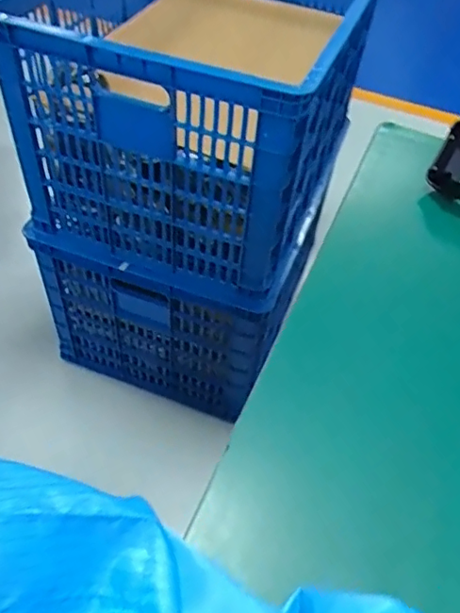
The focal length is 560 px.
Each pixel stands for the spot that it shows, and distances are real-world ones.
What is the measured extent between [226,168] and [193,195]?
0.086m

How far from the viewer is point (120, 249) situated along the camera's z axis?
3.222 feet

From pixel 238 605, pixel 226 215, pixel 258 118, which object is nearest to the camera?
pixel 238 605

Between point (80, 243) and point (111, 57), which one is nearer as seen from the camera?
point (111, 57)

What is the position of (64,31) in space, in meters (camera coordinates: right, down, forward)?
(-0.225, -0.373, 0.738)

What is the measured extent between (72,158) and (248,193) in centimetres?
29.5

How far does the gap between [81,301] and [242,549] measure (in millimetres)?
759

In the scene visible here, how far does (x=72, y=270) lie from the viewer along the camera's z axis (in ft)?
3.450

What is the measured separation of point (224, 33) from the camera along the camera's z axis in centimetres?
110.5

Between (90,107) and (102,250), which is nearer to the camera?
(90,107)

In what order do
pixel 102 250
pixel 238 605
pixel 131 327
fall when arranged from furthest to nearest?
1. pixel 131 327
2. pixel 102 250
3. pixel 238 605

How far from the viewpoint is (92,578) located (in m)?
0.253

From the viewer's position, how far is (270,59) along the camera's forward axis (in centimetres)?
123.1

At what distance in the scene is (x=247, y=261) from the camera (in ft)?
2.893

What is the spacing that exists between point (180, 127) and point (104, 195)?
225 millimetres

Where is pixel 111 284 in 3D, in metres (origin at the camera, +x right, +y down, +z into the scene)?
(-0.220, -0.042, 1.038)

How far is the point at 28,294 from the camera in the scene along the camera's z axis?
1.524 m

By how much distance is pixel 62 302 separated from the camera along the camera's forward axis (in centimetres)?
116.6

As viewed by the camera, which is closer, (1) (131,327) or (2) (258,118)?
(2) (258,118)

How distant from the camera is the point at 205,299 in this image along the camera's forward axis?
99.2 cm

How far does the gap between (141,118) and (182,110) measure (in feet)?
0.237

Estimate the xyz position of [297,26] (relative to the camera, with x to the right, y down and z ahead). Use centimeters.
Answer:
(14.9, -62.0, 120.4)

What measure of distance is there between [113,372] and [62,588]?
1089mm
